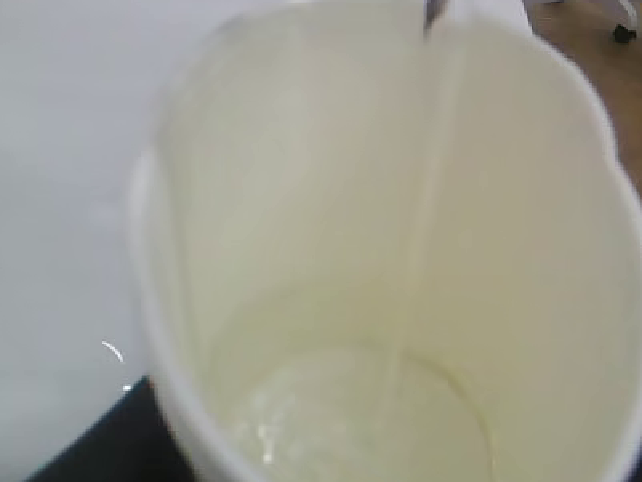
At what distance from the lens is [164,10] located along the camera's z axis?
0.375m

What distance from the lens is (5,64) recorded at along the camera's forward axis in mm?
329

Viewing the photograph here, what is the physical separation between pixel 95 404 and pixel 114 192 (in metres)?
0.087

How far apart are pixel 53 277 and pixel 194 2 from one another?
0.185 meters

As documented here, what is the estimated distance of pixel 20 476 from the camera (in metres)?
0.206

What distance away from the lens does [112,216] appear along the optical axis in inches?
10.77

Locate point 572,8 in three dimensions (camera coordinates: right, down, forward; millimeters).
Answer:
(637, -589, 1962)

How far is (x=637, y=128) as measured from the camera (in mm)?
1623

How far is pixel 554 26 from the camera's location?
6.171 feet

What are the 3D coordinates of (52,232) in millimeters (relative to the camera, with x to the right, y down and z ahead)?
(-89, -3, 265)

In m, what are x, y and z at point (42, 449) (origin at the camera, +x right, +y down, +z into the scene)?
(-0.072, 0.054, 0.211)

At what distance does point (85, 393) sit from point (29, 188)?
0.090 meters

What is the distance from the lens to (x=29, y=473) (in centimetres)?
20.5

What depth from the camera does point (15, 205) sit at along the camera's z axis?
272 millimetres

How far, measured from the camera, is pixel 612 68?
178.2cm

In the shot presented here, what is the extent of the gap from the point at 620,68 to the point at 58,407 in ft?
5.898
